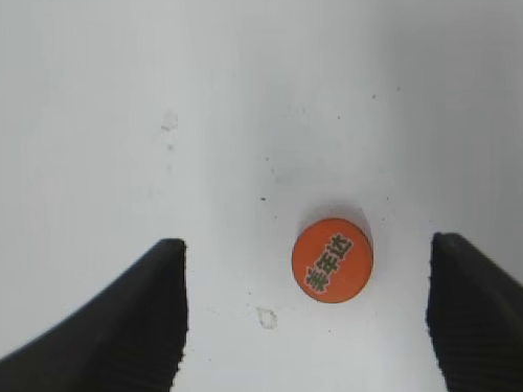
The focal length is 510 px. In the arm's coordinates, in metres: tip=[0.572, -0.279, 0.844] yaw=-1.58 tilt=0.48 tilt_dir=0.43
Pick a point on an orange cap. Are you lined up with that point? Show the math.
Orange cap: at (334, 251)
Going straight down, the gripper lands at: (339, 243)
Offset right in the picture ~ -0.002 m
Offset up in the picture ~ -0.003 m
Picture right, in the arm's axes = (cos(yaw), sin(yaw)) = (cos(-1.58), sin(-1.58)) = (-0.009, -1.000)
Picture up, in the arm's axes = (-sin(yaw), cos(yaw)) = (1.000, -0.009)
Move = offset right * picture right + offset up * picture up = -0.002 * (-0.009, -1.000) + (-0.003) * (1.000, -0.009) = (-0.003, 0.002) m
Goal = tip + move = (0.572, -0.279) + (-0.003, 0.002) = (0.569, -0.277) m
Length of the move = sqrt((-0.003)**2 + 0.002**2) = 0.004 m
Lined up (within 0.02 m)? 0.004 < 0.02, so yes
